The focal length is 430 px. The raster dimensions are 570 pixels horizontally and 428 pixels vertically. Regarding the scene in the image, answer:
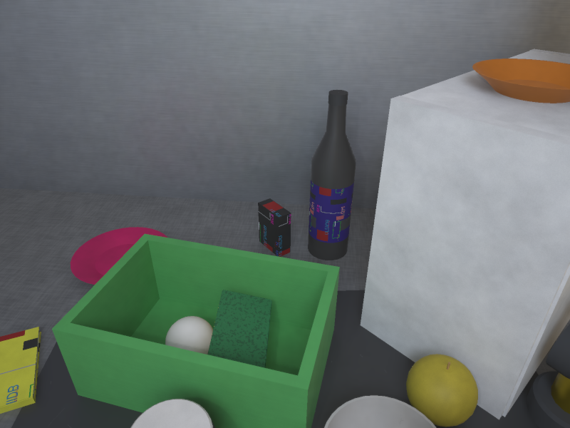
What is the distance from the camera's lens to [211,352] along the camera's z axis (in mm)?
523

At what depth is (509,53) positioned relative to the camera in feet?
2.50

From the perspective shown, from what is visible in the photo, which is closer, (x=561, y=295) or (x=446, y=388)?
(x=561, y=295)

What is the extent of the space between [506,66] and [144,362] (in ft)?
1.85

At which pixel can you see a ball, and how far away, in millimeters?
(190,334), 555 millimeters

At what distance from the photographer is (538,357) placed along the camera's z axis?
1.733ft

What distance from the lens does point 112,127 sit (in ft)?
3.01

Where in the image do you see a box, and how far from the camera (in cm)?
(274, 227), 77.7 cm

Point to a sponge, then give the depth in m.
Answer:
(241,329), 0.560 m

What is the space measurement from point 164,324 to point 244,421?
0.751 feet

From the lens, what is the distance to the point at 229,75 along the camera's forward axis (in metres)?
0.83

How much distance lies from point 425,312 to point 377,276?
0.08 m

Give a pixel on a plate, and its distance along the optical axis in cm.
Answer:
(527, 76), 53.4 cm

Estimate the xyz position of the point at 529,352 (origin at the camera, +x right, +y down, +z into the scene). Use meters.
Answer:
(0.264, 0.150, 0.463)

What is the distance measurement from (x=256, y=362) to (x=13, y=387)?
31.6 centimetres

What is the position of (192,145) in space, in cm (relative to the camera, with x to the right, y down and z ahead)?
(-19.8, -14.6, 92.0)

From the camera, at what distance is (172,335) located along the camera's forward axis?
561 mm

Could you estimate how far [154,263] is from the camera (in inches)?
26.09

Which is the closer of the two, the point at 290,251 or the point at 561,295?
the point at 561,295

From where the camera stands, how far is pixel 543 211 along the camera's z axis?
399 millimetres

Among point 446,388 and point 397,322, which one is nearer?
point 446,388
